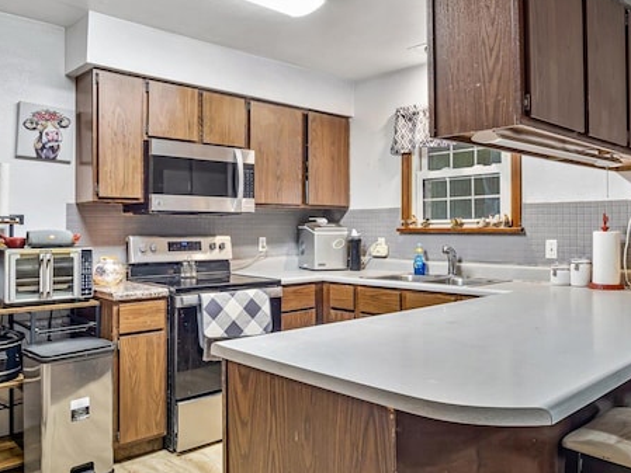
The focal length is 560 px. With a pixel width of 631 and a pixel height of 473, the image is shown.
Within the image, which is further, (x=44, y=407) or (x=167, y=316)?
(x=167, y=316)

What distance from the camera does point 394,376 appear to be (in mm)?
1184

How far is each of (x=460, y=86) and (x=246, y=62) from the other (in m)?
2.31

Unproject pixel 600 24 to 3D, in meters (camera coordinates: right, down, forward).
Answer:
(1.05, -0.78, 2.08)

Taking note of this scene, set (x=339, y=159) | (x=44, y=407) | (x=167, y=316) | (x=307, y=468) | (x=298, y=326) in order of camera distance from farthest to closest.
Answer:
(x=339, y=159) > (x=298, y=326) > (x=167, y=316) > (x=44, y=407) > (x=307, y=468)

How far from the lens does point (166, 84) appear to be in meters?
3.43

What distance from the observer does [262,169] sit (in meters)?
3.93

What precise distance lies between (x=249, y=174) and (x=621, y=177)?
2222mm

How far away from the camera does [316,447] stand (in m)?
1.27

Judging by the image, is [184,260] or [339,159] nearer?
[184,260]

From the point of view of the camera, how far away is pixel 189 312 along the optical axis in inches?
121

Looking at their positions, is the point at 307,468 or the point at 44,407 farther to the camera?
the point at 44,407

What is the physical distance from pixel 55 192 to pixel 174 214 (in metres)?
0.70

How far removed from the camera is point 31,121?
318 cm

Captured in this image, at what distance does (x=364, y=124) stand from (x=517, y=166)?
1.37 metres

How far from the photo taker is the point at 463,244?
12.5 ft

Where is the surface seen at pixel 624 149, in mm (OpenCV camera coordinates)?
(1250, -352, 2275)

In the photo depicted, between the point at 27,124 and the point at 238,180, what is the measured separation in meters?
1.27

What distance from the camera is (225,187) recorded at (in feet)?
12.0

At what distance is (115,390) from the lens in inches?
113

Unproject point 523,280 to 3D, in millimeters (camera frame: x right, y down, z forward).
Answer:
(1277, 267, 3449)

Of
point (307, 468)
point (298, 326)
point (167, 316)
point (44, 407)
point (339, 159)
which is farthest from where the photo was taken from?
point (339, 159)

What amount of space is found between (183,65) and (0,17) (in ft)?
3.33
